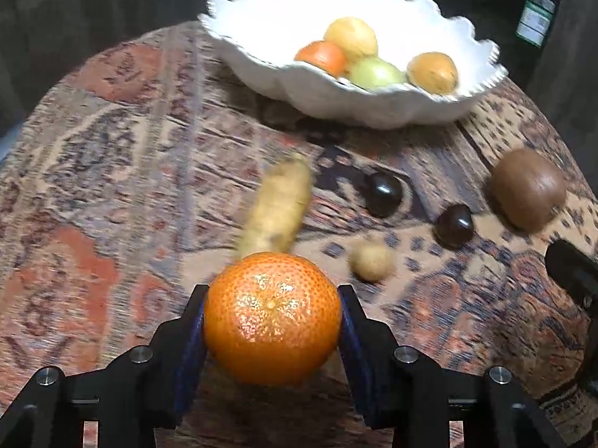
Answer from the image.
A helper must lay a rope straight from the camera to one object. Which requires the longest rope, the orange at (x=272, y=319) or the golden fruit at (x=431, y=72)?

The golden fruit.

Which way should I push the orange at (x=272, y=319) to get it closer to the golden fruit at (x=431, y=72): right or left, from the camera's view?

Right.

Which half of a non-mirrored copy of this photo contains the golden fruit at (x=431, y=72), left or right?

Right.

